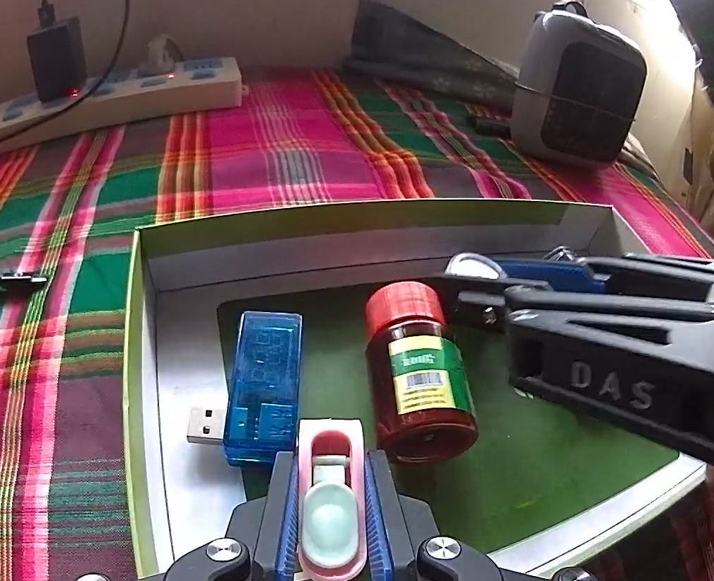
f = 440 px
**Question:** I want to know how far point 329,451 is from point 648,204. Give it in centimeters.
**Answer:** 39.7

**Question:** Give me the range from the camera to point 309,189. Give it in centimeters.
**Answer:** 24.4

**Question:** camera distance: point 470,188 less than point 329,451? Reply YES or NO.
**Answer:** NO

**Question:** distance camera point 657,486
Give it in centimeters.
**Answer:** 14.0

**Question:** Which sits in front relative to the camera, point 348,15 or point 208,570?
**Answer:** point 208,570

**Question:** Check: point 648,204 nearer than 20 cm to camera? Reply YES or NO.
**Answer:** NO

